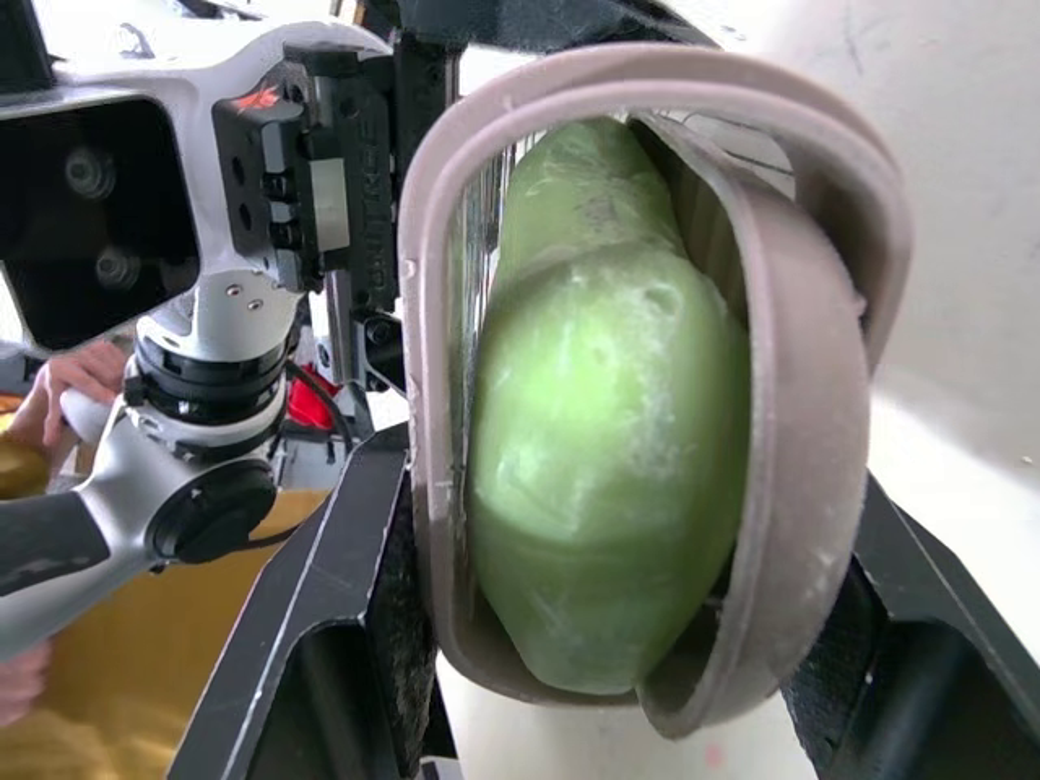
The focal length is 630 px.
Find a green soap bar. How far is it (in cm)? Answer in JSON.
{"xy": [611, 402], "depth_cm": 5.4}
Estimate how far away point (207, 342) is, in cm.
24.8
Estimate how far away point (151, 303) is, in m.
0.130
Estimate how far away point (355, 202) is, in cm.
13.2
